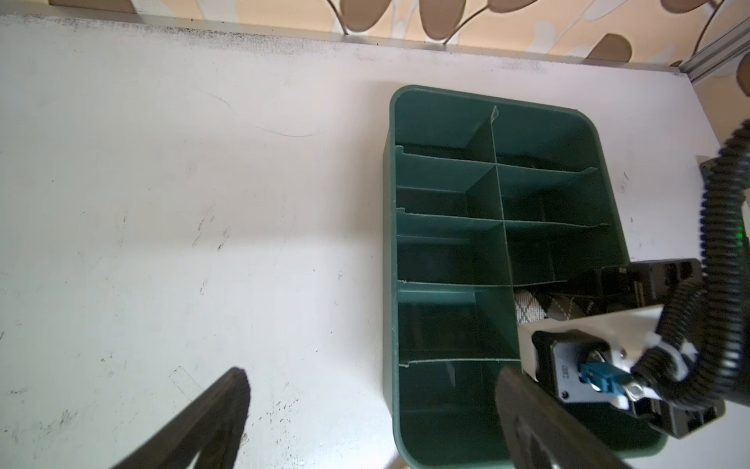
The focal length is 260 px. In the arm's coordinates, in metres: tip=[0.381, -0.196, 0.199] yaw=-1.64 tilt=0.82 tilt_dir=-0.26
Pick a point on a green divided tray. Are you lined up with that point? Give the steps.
Green divided tray: at (501, 217)
Where the gripper would land if lowered vertically: (336, 351)
Error right in the image ≈ 0.154 m
Error up in the image ≈ 0.117 m
Image right, in the arm's axes = (cos(yaw), sin(yaw)) = (cos(-1.64), sin(-1.64)) = (-0.069, -0.998)
Image up, in the arm's axes = (-sin(yaw), cos(yaw)) = (0.998, -0.069)
Move = error right × image right + error up × image up = 0.154 × (-0.069, -0.998) + 0.117 × (0.998, -0.069) = (0.106, -0.162) m
Goal = tip + move = (0.381, -0.196) + (0.106, -0.162) = (0.487, -0.358) m
Distance to move = √(0.106² + (-0.162)²) = 0.194 m
Lined up (within 0.02 m)? 0.194 ≥ 0.02, so no
